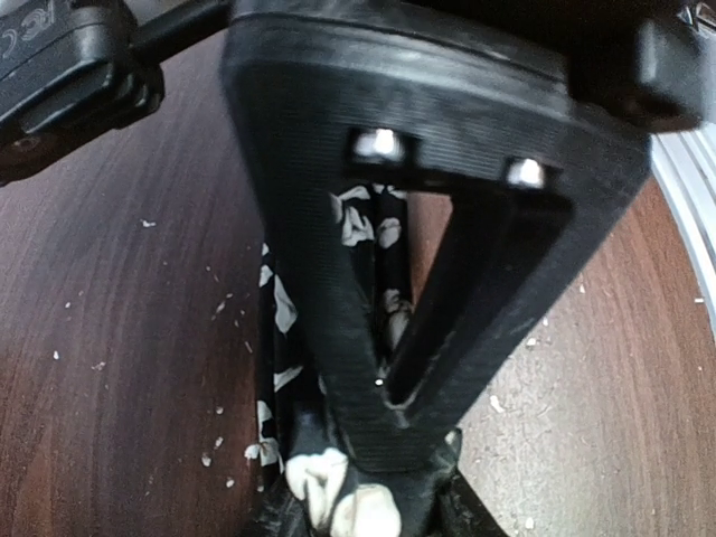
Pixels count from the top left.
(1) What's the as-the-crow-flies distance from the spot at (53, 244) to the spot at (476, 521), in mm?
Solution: 196 millimeters.
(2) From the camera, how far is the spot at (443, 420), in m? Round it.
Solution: 0.07 meters.
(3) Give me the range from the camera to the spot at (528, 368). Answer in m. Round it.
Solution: 0.11 meters.
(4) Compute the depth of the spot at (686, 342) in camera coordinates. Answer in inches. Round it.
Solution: 5 inches.
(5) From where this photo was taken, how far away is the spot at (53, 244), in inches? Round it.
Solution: 5 inches.
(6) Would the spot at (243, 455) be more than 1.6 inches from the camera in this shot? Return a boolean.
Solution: True
